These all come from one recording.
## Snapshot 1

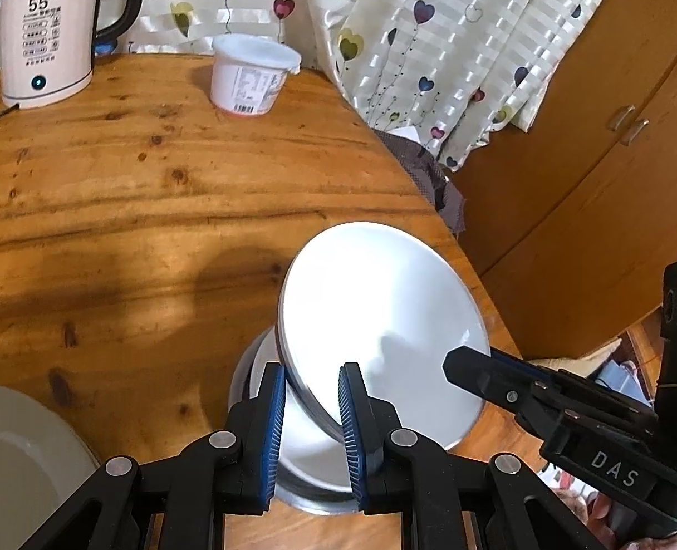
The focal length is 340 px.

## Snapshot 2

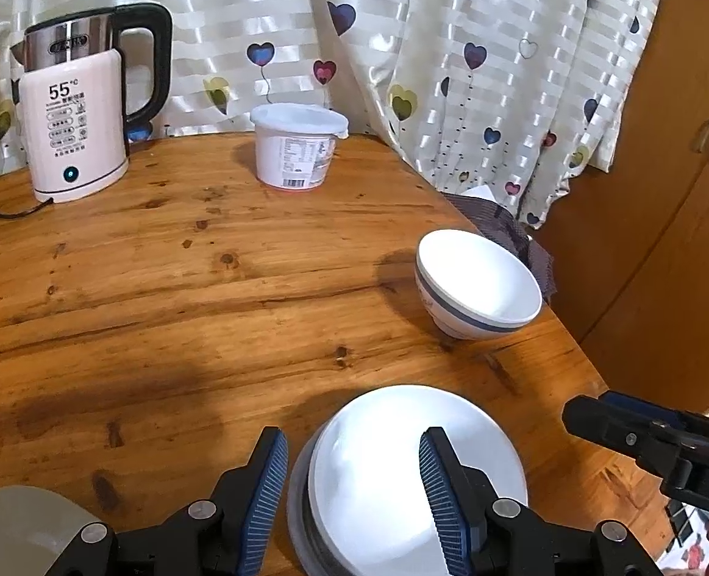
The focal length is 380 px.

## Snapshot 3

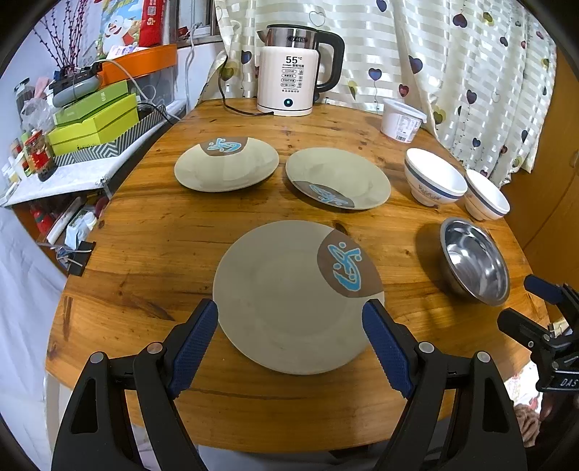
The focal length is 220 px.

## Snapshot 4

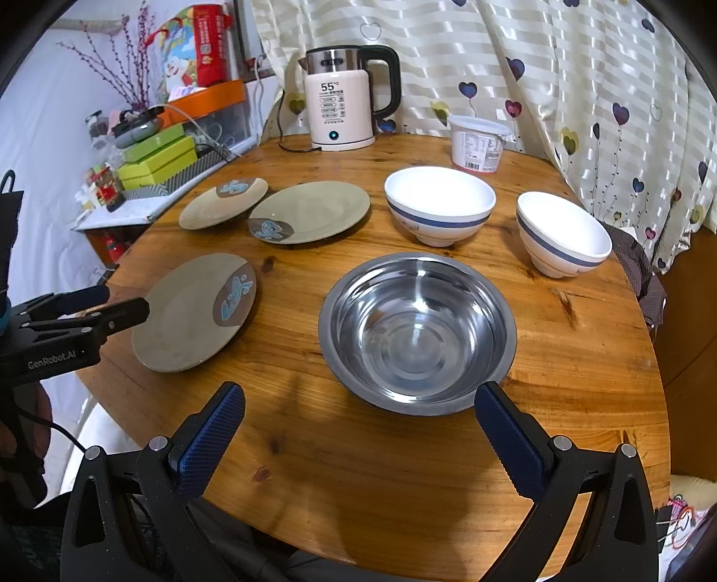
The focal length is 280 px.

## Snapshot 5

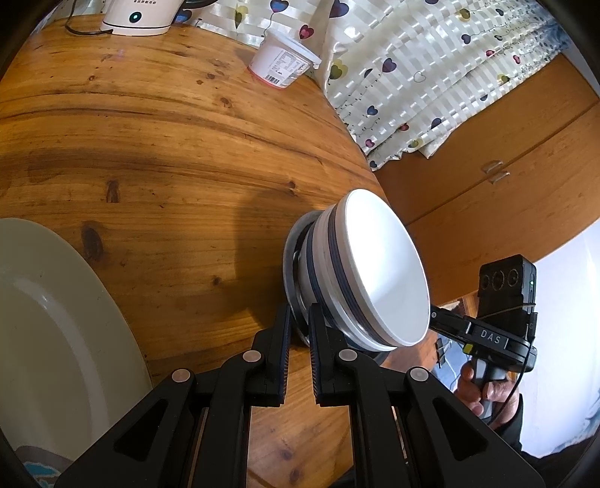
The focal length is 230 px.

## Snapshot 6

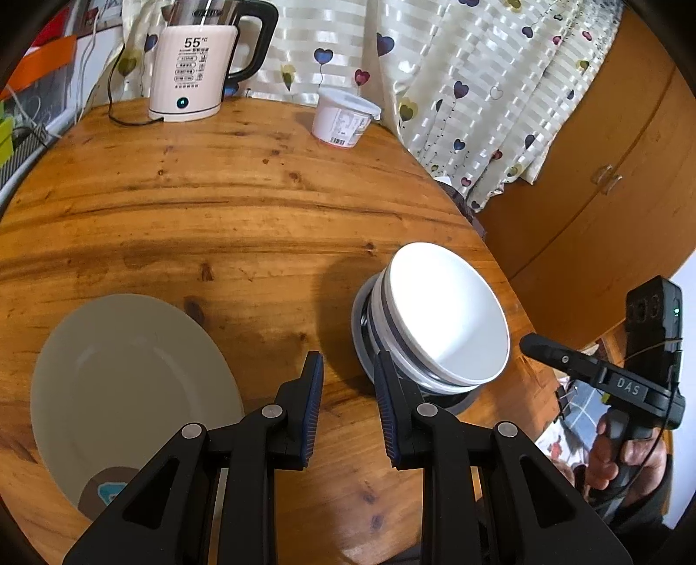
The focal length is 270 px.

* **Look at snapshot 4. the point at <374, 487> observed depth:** 0.14 metres
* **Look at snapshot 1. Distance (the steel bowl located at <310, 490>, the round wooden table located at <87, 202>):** 0.29 metres
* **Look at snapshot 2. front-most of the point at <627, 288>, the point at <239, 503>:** the point at <239, 503>
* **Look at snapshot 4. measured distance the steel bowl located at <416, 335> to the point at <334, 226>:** 0.15 metres
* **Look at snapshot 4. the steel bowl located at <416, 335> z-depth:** 0.20 metres
